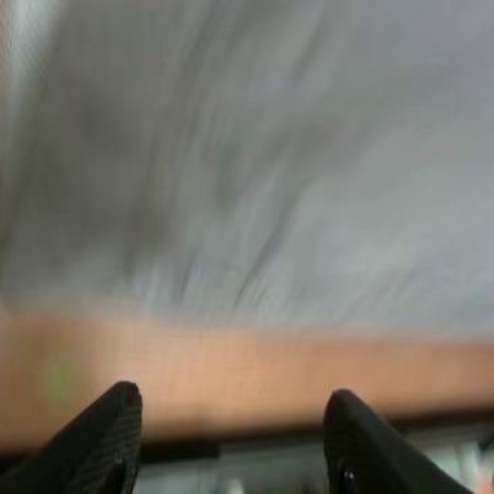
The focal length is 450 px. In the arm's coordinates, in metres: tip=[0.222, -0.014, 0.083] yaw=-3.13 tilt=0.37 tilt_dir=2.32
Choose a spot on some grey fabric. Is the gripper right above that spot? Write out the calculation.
Grey fabric: pixel (342, 165)
Where the gripper would land: (167, 170)
Offset right in the picture ≈ 0.072 m
Offset up in the picture ≈ -0.009 m
Picture right, in the arm's axes = (cos(yaw), sin(yaw)) = (cos(-3.13), sin(-3.13)) = (-1.000, -0.012)
Picture up, in the arm's axes = (-sin(yaw), cos(yaw)) = (0.012, -1.000)
Move = offset right × picture right + offset up × picture up = 0.072 × (-1.000, -0.012) + (-0.009) × (0.012, -1.000) = (-0.072, 0.008) m
Target = tip + move = (0.222, -0.014) + (-0.072, 0.008) = (0.150, -0.006) m
Distance to move = √((-0.072)² + 0.008²) = 0.072 m
Lined up (within 0.02 m)? 0.072 ≥ 0.02, so no
